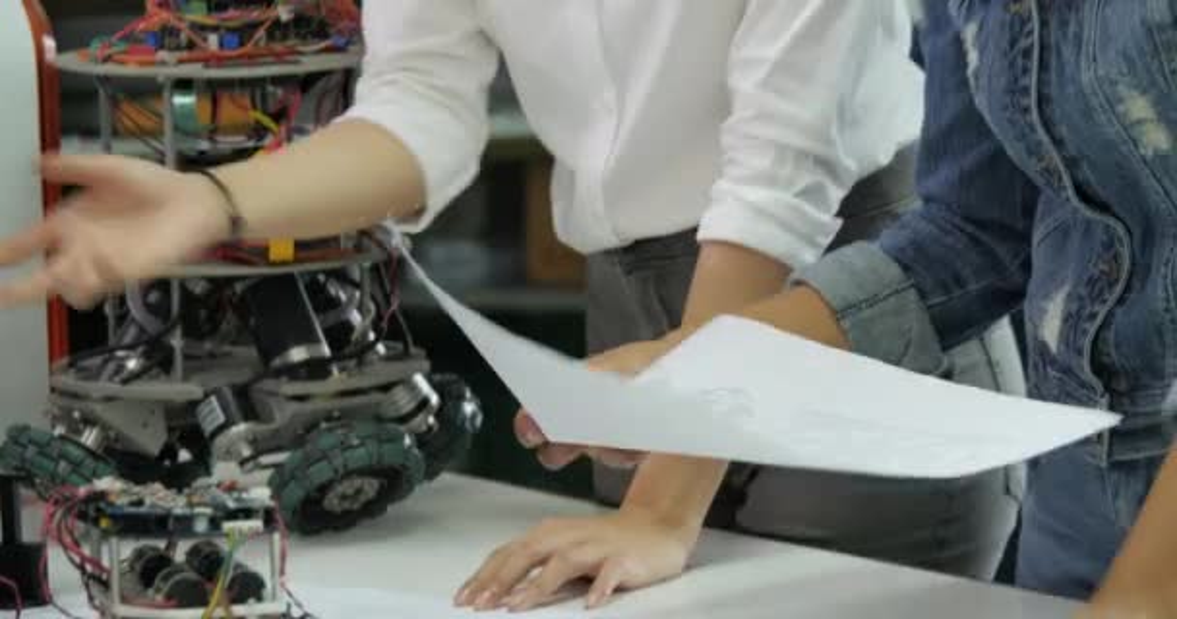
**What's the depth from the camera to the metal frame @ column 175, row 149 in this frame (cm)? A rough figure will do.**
202 centimetres

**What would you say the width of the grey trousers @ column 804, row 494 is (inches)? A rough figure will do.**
13 inches

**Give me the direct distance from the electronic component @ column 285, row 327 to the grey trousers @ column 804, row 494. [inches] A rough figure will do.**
14 inches

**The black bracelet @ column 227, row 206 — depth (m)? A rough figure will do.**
1.83 metres

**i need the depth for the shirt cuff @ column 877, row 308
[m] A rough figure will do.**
1.77 metres

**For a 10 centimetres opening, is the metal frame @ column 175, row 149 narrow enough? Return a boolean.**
false

